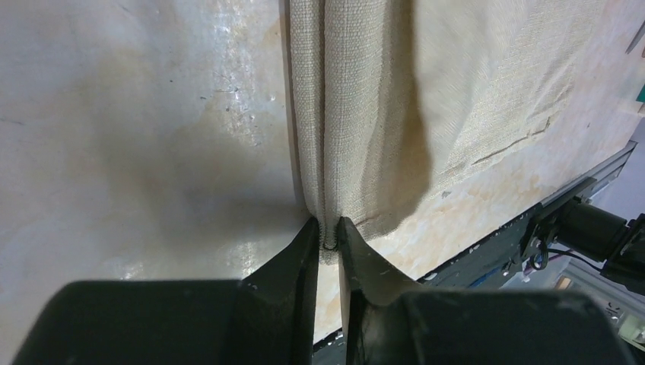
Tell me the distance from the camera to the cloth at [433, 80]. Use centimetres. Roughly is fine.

17 cm

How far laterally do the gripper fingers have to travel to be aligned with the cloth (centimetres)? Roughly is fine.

right: 5 cm

